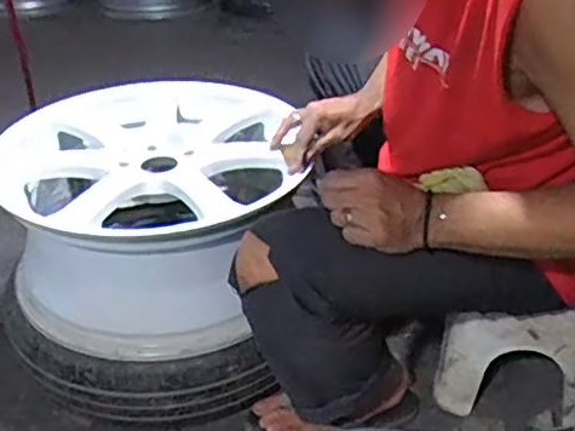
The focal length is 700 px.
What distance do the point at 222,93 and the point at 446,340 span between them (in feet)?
1.730

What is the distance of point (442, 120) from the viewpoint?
29.85 inches

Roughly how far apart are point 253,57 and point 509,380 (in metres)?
1.784

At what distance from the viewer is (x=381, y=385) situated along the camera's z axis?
919 millimetres

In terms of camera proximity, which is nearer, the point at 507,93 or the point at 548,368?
the point at 507,93

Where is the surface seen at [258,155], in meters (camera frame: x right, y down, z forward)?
(-0.042, -0.087, 1.017)

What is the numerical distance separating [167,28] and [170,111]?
1.591 m

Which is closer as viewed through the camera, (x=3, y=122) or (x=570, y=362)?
(x=570, y=362)

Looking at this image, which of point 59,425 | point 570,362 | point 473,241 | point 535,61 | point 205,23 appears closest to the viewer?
point 535,61

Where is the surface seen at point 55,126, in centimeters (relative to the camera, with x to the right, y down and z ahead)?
(-36.7, -14.1, 111.8)

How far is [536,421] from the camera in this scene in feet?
3.383

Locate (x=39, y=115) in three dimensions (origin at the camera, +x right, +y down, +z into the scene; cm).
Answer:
(-39.0, -15.7, 111.1)

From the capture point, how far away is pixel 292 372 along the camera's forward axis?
84.3cm

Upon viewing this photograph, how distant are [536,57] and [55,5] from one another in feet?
7.934

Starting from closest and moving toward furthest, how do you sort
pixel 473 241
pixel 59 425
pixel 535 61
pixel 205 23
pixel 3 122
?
1. pixel 535 61
2. pixel 473 241
3. pixel 59 425
4. pixel 3 122
5. pixel 205 23

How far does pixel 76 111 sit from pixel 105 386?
0.435m

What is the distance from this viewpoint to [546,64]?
62.5 centimetres

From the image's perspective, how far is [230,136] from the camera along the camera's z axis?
1.164 meters

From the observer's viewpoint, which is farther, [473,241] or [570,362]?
[570,362]

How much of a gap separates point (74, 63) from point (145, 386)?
2.119 meters

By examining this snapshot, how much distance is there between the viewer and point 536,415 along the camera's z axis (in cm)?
103.1

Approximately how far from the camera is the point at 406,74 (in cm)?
80.1

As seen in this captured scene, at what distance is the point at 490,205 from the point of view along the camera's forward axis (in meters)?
0.691
